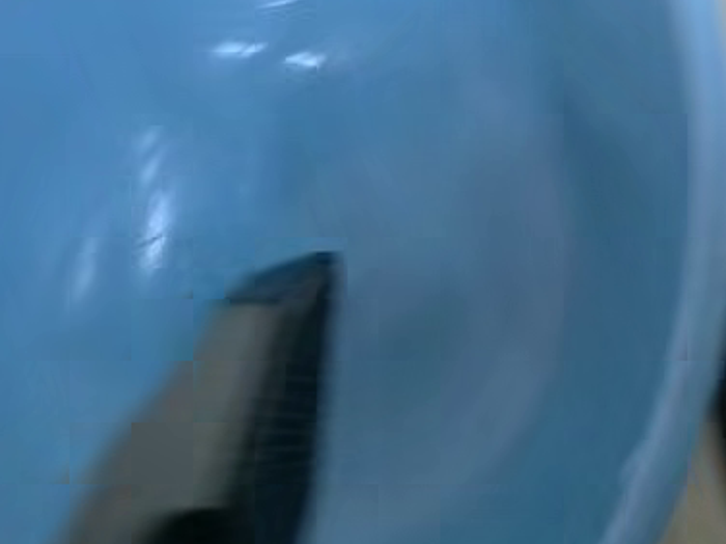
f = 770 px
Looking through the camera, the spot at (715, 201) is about 65 millimetres away.
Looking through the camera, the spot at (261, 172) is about 146 millimetres away.
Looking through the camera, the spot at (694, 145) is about 66 millimetres away.
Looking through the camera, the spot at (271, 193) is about 145 millimetres away.
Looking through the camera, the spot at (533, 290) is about 111 millimetres away.
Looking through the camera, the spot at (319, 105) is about 141 millimetres away.
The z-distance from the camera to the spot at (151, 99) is 149 millimetres.
